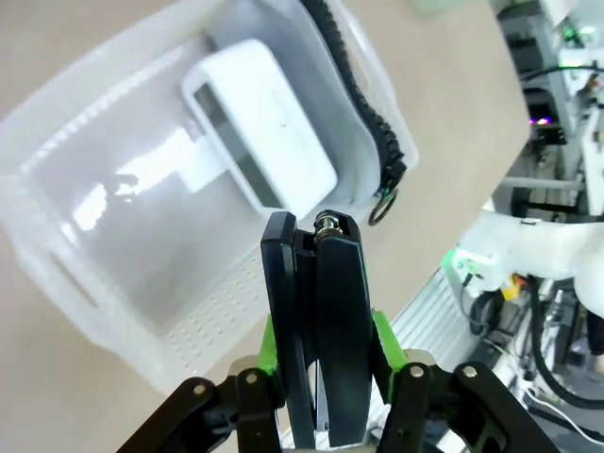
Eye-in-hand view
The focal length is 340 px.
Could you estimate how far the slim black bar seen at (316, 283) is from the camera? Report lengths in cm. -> 11.1 centimeters.
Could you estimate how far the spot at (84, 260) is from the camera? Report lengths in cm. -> 23.2 centimeters.
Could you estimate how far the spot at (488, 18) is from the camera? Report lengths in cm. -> 48.1 centimeters.
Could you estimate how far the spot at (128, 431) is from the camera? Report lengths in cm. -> 26.3 centimeters.
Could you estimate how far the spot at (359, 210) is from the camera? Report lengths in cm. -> 27.3 centimeters.
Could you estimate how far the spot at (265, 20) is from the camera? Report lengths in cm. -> 21.2 centimeters.
